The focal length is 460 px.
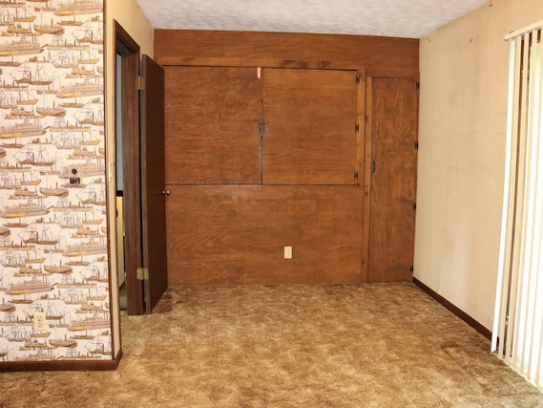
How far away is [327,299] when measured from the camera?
419cm

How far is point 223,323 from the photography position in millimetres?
3624

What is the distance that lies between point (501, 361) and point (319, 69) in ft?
9.73

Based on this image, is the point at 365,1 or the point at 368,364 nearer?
the point at 368,364

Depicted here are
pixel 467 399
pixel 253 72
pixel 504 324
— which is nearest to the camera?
pixel 467 399

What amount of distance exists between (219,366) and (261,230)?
186 cm

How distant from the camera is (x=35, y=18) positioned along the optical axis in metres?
2.69

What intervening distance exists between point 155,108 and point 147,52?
52cm

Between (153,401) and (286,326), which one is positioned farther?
(286,326)

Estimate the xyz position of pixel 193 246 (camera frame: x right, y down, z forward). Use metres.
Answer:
(-0.76, 0.41, 4.54)

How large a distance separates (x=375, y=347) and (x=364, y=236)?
165 cm

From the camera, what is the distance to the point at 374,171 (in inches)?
182

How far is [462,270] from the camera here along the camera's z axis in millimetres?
3696

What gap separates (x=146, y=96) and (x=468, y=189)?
265 centimetres

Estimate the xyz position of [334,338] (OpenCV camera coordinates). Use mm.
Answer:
(453, 967, 3316)

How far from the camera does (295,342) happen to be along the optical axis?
10.7 feet

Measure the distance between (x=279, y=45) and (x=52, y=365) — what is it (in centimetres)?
328

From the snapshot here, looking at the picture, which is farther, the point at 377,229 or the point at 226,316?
the point at 377,229

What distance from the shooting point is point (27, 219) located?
2779 millimetres

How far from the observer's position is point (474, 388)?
2596 millimetres

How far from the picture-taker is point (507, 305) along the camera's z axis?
2.95 metres

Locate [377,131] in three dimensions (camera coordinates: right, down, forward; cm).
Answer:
(106, -72, 458)

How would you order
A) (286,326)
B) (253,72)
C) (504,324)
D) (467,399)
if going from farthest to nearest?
(253,72) → (286,326) → (504,324) → (467,399)
